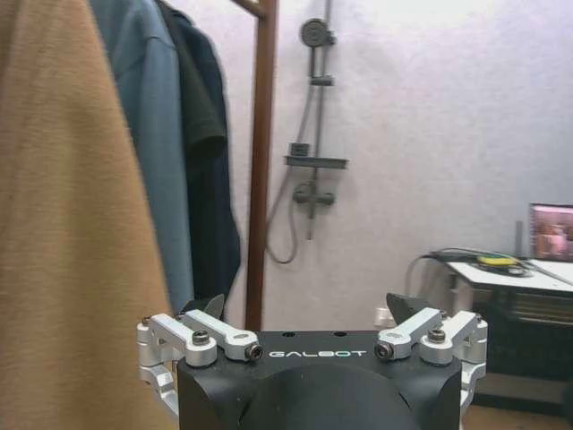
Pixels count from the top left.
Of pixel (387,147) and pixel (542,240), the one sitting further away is pixel (387,147).
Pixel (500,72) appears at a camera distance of 1.51 m.
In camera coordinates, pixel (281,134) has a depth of 1.66 m.
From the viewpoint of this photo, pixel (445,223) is 1.61 m away.
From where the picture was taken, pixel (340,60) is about 1.59 m away.
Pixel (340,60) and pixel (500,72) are 0.69 m apart.
